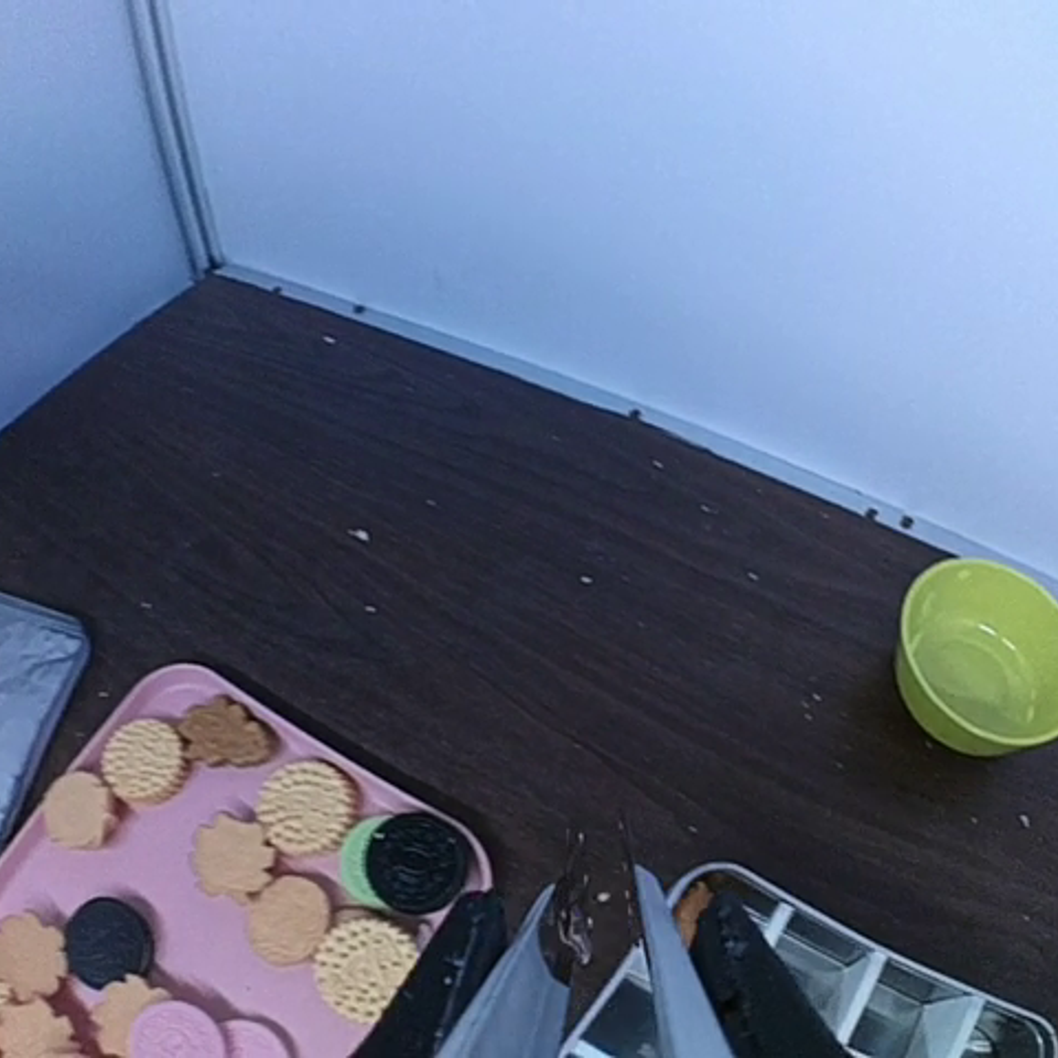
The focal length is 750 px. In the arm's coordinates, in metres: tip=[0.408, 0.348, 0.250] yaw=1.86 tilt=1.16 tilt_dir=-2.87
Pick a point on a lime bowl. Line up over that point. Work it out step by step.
Lime bowl: pixel (992, 653)
Going straight down, the gripper lands at: (576, 1024)
Offset right in the image ≈ 0.237 m
Offset up in the image ≈ 0.181 m
Image right, in the arm's axes = (cos(yaw), sin(yaw)) = (cos(1.86), sin(1.86)) = (-0.285, 0.958)
Image up, in the arm's axes = (-sin(yaw), cos(yaw)) = (-0.958, -0.285)
Move = offset right · image right + offset up · image up = 0.237 · (-0.285, 0.958) + 0.181 · (-0.958, -0.285) = (-0.241, 0.175) m
Target = tip + move = (0.408, 0.348) + (-0.241, 0.175) = (0.167, 0.523) m
Length of the move = √((-0.241)² + 0.175²) = 0.298 m
Lined up before the move (within 0.02 m)? 0.298 ≥ 0.02, so no
